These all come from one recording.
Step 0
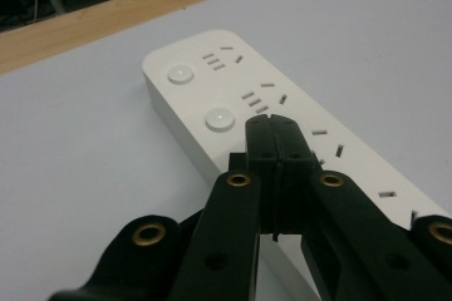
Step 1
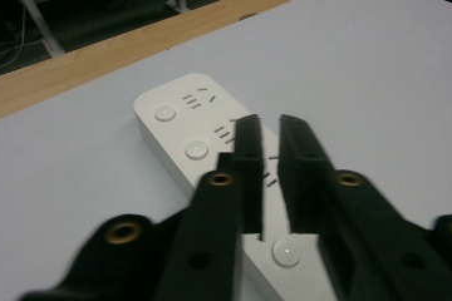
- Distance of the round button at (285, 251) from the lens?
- 5.4 inches
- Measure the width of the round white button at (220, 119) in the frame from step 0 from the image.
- 0.6 inches
